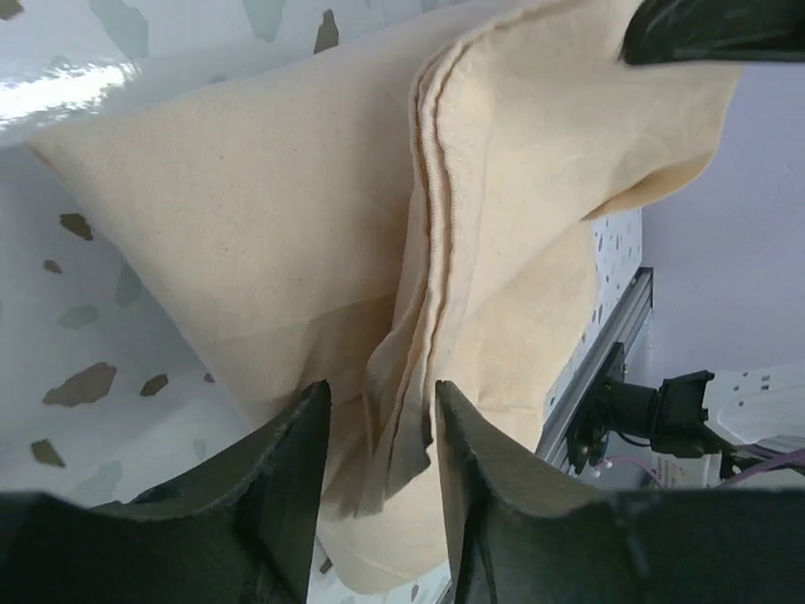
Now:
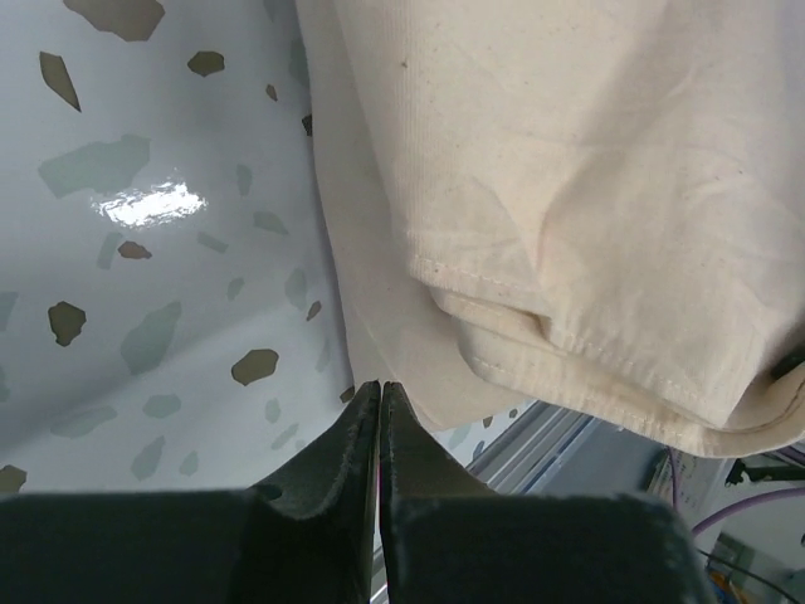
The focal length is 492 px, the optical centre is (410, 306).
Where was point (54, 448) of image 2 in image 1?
out of view
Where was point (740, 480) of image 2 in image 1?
[731, 472]
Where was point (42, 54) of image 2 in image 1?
[33, 444]
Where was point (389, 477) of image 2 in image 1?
on the gripper
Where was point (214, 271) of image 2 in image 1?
hidden
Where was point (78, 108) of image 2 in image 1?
[64, 466]
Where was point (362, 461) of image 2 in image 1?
on the gripper
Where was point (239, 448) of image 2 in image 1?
out of view
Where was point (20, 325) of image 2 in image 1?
out of view
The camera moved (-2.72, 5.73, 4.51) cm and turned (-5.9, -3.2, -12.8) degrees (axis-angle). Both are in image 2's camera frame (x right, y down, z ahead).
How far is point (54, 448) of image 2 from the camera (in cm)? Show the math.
Same point in image 1: out of view, so can't triangulate
Depth by eye ≈ 14.0 cm
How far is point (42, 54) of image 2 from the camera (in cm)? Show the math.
Same point in image 1: (33, 444)
Lens distortion: small
Corrected for the turn = (33, 444) rotated by (5.9, 3.2, 12.8) degrees = (65, 308)
Shift in y = 308 - 54 = 254 px
Pixels from centre = 308 - 306 = 2 px
Depth = (focal length * move down - pixels from centre * move ahead) / shift = (492 * 5.73 - 2 * 4.51) / 254 = (2819.16 - 9.02) / 254 = 2810.14 / 254 = 11.1 cm
